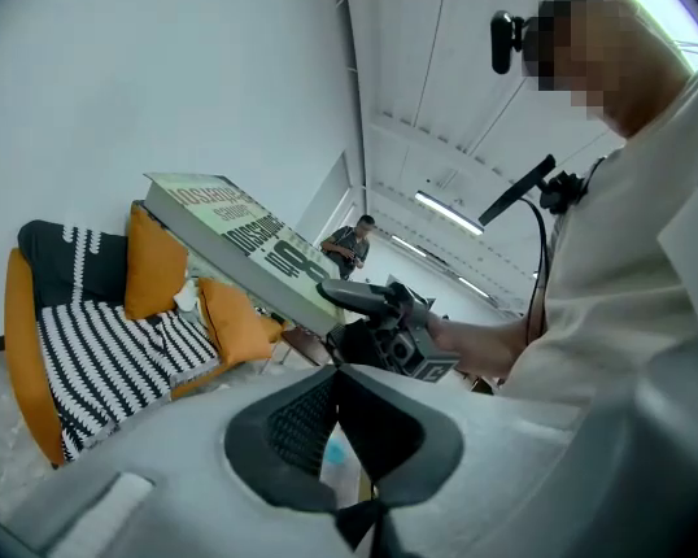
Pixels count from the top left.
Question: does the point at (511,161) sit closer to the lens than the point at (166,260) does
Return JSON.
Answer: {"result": false}

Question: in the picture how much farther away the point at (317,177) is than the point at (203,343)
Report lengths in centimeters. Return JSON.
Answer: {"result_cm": 126}

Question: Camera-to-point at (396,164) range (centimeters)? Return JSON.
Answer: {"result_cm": 291}

